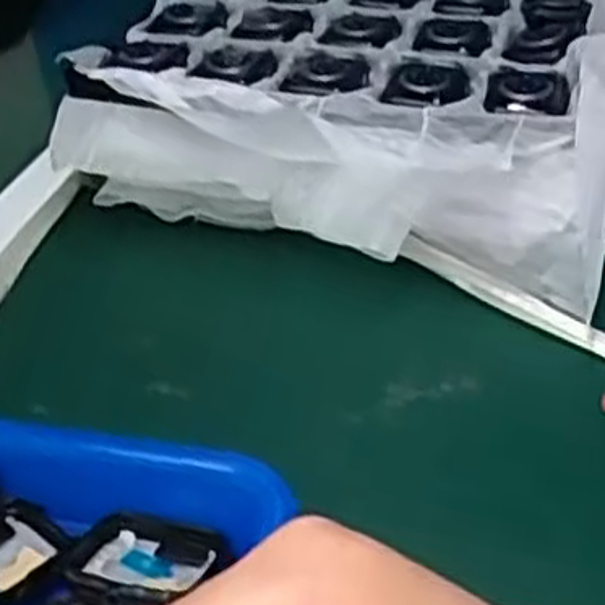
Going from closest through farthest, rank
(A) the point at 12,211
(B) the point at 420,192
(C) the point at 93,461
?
(C) the point at 93,461 < (B) the point at 420,192 < (A) the point at 12,211

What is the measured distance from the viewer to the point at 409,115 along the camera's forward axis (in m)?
0.467

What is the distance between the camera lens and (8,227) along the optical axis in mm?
505

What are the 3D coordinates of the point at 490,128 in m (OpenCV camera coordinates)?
(0.082, -0.076, 0.455)

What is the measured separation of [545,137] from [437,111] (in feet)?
0.162

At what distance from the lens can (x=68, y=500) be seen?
13.78 inches

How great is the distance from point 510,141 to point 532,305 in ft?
0.235

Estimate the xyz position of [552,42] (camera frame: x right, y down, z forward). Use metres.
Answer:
(0.120, -0.125, 0.495)

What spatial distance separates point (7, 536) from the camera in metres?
0.346

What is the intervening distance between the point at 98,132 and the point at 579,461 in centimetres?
26.6

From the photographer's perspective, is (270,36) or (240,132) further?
(270,36)

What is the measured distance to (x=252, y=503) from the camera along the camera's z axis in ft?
1.095

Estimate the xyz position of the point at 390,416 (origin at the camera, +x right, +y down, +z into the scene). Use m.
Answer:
(0.034, 0.044, 0.409)

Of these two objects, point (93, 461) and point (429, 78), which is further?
point (429, 78)

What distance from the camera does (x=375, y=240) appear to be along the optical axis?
1.503 ft

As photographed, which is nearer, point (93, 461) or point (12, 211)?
point (93, 461)

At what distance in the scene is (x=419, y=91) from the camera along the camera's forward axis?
47.9cm

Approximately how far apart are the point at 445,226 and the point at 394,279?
32 mm

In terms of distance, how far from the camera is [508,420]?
15.88 inches

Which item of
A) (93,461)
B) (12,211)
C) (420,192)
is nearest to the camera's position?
(93,461)

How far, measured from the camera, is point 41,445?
1.161 feet

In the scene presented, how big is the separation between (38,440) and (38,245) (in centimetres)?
16.8
